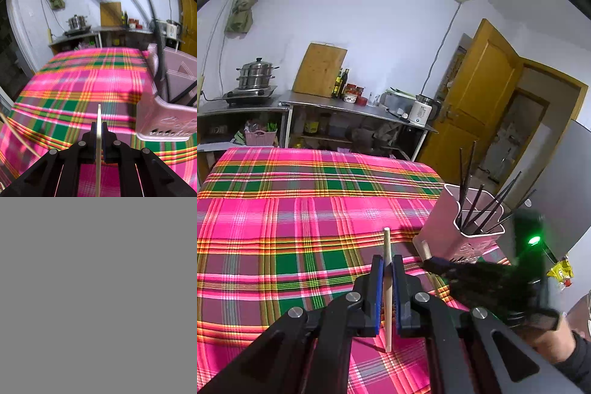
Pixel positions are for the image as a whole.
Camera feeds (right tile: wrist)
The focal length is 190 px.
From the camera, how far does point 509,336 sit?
0.04m

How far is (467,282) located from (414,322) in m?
0.13

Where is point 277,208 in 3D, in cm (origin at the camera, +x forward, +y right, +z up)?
(30.7, -22.4, -1.8)

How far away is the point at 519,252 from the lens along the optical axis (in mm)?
124

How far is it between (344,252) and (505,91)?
214.4 cm

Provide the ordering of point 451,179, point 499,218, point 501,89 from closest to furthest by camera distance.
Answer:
point 499,218 < point 501,89 < point 451,179

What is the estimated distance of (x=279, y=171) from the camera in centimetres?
39.5

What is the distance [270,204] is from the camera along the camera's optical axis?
30.6 centimetres

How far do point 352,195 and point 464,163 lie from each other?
1852mm

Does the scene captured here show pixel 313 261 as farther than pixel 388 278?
Yes

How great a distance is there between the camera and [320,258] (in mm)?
269

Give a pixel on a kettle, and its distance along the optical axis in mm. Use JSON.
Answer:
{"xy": [423, 110], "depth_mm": 1277}

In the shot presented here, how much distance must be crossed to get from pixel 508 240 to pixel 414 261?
1093 mm

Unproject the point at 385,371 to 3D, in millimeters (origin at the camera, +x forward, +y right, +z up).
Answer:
(159, -9, -223)

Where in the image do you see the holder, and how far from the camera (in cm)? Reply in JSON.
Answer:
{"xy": [455, 233], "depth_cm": 28.0}

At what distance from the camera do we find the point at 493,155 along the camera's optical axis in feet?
11.35

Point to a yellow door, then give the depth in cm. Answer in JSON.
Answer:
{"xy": [479, 100], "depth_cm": 147.7}

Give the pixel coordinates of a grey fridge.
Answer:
(579,188)

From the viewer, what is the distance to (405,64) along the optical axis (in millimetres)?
1373

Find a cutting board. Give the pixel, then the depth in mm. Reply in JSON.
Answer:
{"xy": [320, 70], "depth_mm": 1115}

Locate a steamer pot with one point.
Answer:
(256, 74)

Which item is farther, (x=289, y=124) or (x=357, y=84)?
(x=357, y=84)

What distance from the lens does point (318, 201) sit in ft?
1.20
